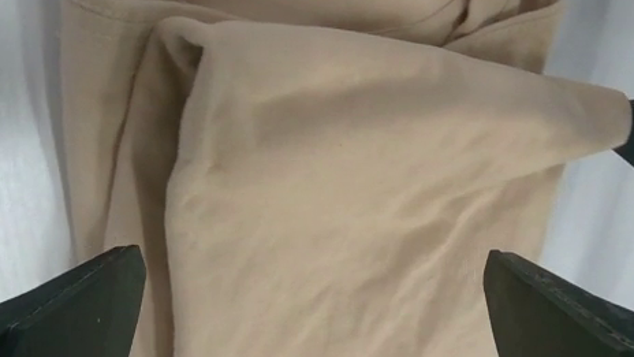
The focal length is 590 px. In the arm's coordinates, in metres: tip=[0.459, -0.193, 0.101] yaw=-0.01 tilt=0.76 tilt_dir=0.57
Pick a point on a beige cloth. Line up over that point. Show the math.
Beige cloth: pixel (324, 140)
Where the gripper would land: (217, 188)
Error right in the picture ≈ 0.040 m
Error up in the picture ≈ 0.005 m
Picture right, in the arm's axes = (cos(yaw), sin(yaw)) = (cos(-0.01), sin(-0.01)) = (1.000, -0.010)
Picture up, in the arm's axes = (-sin(yaw), cos(yaw)) = (0.010, 1.000)
Move = error right × picture right + error up × picture up = 0.040 × (1.000, -0.010) + 0.005 × (0.010, 1.000) = (0.040, 0.005) m
Goal = tip + move = (0.459, -0.193) + (0.040, 0.005) = (0.499, -0.188) m
Distance to move = √(0.040² + 0.005²) = 0.040 m
Lined up before moving (within 0.02 m)? 0.040 ≥ 0.02, so no
